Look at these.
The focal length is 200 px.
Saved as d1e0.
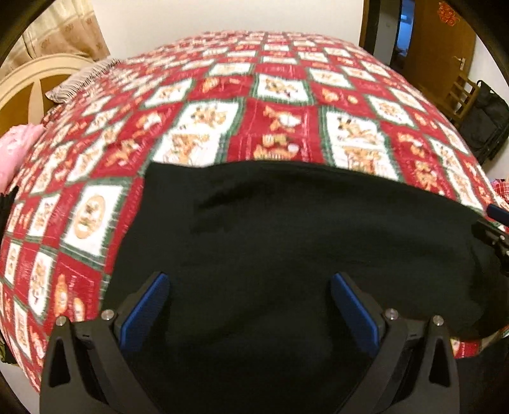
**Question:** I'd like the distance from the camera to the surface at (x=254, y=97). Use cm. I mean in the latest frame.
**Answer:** 23 cm

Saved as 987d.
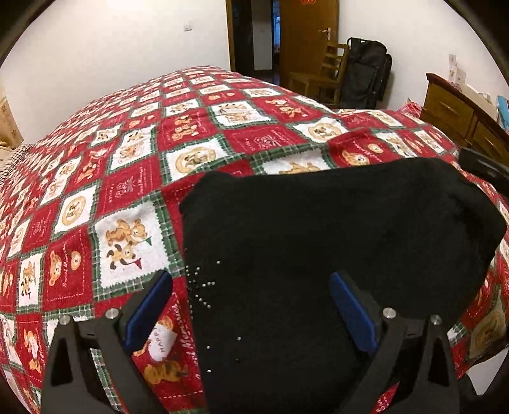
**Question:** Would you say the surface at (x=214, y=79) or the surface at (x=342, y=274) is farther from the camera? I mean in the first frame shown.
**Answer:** The surface at (x=214, y=79)

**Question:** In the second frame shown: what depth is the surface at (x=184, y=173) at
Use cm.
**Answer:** 21 cm

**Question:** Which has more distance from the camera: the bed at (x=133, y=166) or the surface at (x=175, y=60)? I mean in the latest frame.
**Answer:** The surface at (x=175, y=60)

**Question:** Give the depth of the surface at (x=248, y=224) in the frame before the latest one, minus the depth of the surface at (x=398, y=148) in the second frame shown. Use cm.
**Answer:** -7 cm

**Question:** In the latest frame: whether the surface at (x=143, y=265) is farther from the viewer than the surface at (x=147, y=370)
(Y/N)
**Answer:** Y

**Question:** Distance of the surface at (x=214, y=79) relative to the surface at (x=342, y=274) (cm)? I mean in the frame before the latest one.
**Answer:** 34 cm

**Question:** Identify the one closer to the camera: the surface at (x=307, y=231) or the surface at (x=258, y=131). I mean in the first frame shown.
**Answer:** The surface at (x=307, y=231)

